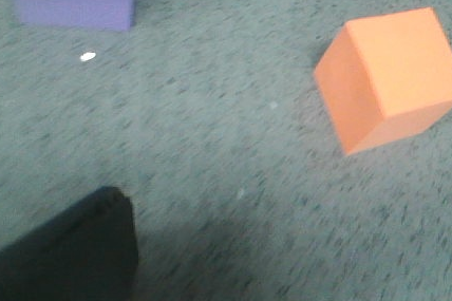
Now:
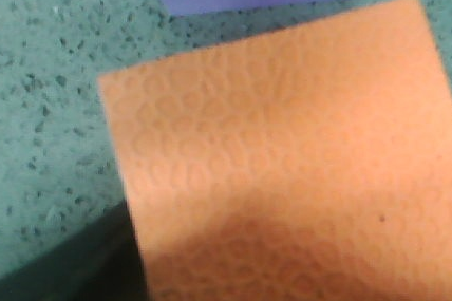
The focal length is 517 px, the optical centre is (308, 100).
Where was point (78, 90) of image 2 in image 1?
out of view
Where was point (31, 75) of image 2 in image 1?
out of view
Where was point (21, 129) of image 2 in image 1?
out of view
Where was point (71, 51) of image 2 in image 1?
out of view
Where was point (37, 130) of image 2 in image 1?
out of view
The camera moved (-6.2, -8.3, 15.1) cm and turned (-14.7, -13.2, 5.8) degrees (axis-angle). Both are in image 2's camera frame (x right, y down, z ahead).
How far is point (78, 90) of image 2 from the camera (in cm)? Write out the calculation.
Same point in image 1: out of view, so can't triangulate
Depth by eye ≈ 15.1 cm
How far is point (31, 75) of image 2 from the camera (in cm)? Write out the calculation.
Same point in image 1: out of view, so can't triangulate
Depth by eye ≈ 15.1 cm
